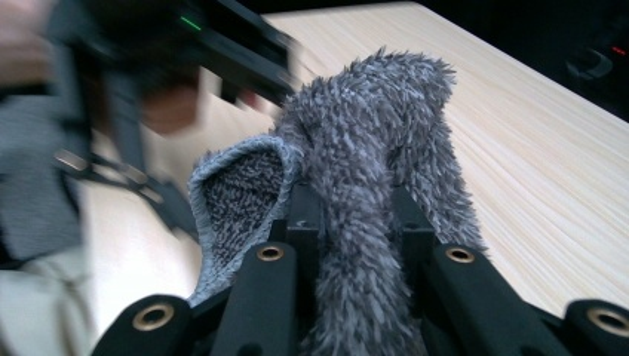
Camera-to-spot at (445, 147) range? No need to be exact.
10cm
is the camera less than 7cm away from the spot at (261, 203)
No
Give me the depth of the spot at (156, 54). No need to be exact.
15cm
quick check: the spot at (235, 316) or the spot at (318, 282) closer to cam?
The spot at (235, 316)
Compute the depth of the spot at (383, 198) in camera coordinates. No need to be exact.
8cm
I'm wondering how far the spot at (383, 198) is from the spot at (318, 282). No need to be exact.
3cm
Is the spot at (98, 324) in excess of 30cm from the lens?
No
